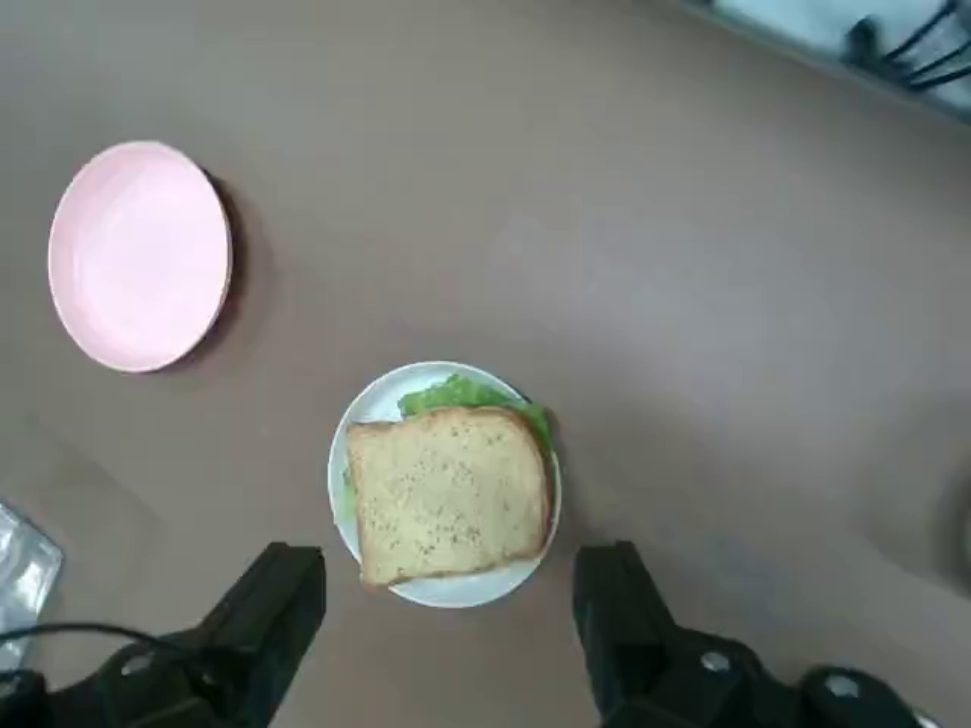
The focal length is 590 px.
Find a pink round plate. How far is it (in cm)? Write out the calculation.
Position in the image: (140, 251)
Edge pixels: (140, 141), (140, 370)
Size in pixels = 370 - 141 = 229 px
Physical size ≈ 20.0 cm
Distance from the camera = focal length × physical size / size in pixels = 590 × 20.0 / 229 = 51.5 cm
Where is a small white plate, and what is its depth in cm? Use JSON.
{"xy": [452, 592], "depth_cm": 44.1}
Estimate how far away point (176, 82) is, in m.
0.523
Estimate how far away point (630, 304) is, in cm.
41.4
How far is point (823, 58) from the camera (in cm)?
37.9
